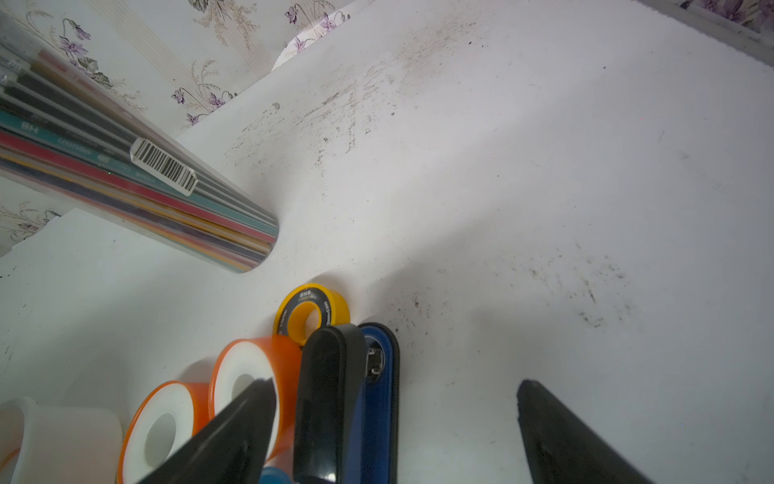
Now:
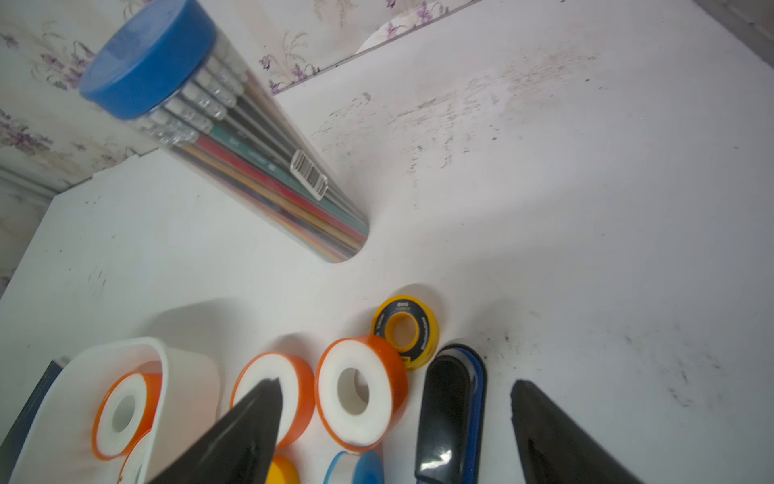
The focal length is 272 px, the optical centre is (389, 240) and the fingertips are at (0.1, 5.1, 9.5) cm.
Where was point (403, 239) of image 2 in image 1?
[312, 230]
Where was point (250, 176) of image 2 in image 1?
[73, 171]
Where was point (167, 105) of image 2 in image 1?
out of view
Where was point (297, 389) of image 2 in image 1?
[192, 416]
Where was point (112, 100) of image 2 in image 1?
out of view
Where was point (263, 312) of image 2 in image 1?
[171, 345]
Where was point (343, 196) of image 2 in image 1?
[236, 196]
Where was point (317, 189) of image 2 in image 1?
[182, 183]
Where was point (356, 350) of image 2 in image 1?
[246, 352]
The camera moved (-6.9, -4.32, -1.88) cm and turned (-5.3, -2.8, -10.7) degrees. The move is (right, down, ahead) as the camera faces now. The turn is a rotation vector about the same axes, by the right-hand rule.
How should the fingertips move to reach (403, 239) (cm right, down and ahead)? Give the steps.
In image 1: (312, 230)
Lens distortion: small
Without the rotation = (312, 230) rotated by (5.3, 2.8, 10.7) degrees = (331, 192)
Shift in x = 331 - 403 = -72 px
Pixels from centre = 331 - 389 = -58 px
Depth = (focal length * move right - pixels from centre * move ahead) / shift = (272 * (-6.9) - (-58) * (-1.88)) / (-72) = (-1876.8 - 109.04) / (-72) = -1985.84 / (-72) = 27.6 cm
Right of the camera = (x - centre x) * depth / focal length = (403 - 389) * 27.6 / 272 = 1.4 cm
Down from the camera = (y - centre y) * depth / focal length = (239 - 240) * 27.6 / 272 = -0.1 cm
From the fingertips = (right, down, depth) - fingertips = (1.4, -0.1, 27.6) - (0.1, 5.1, 9.5) = (1.3, -5.2, 18.1) cm
Would the fingertips close on that exact spot? no
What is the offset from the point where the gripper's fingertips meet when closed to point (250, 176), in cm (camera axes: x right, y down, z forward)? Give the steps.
In image 1: (73, 171)
Lens distortion: small
Without the rotation = (73, 171) rotated by (5.3, 2.8, 10.7) degrees = (112, 92)
Shift in x = 112 - 250 = -138 px
Pixels from centre = 112 - 389 = -277 px
Depth = (focal length * move right - pixels from centre * move ahead) / shift = (272 * (-6.9) - (-277) * (-1.88)) / (-138) = (-1876.8 - 520.76) / (-138) = -2397.56 / (-138) = 17.4 cm
Right of the camera ~ -8.9 cm
Down from the camera ~ -3.8 cm
From the fingertips = (right, down, depth) - fingertips = (-8.9, -3.8, 17.4) - (0.1, 5.1, 9.5) = (-9.0, -8.9, 7.9) cm
Would the fingertips close on that exact spot? no
